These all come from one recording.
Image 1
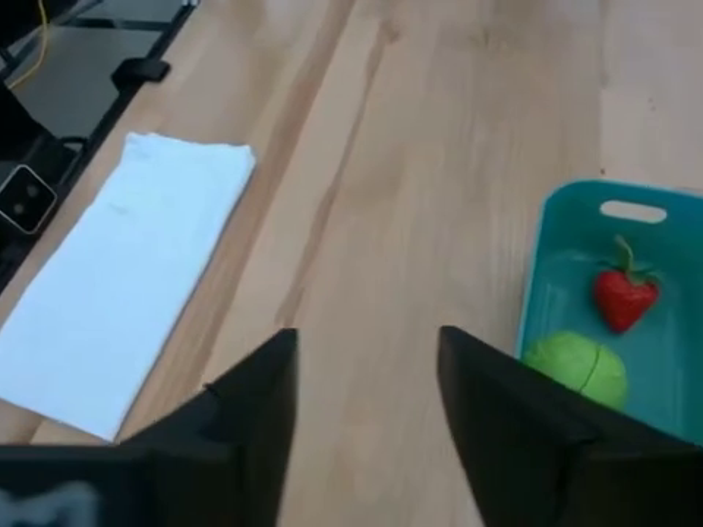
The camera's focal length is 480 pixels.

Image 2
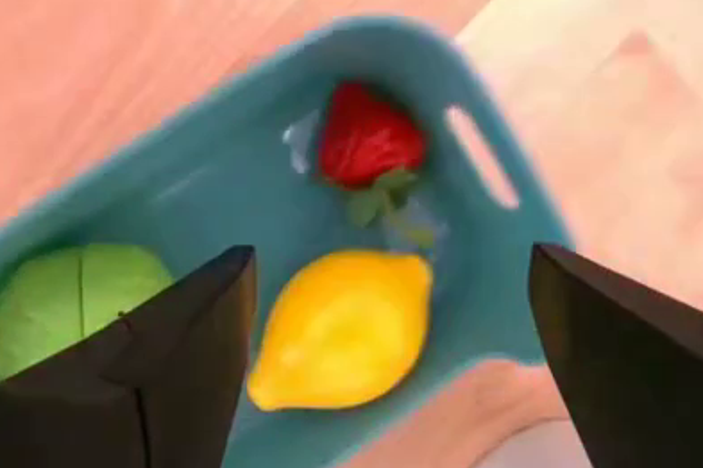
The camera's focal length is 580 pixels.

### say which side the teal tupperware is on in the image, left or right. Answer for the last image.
Left.

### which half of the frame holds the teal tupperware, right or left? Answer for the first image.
Right.

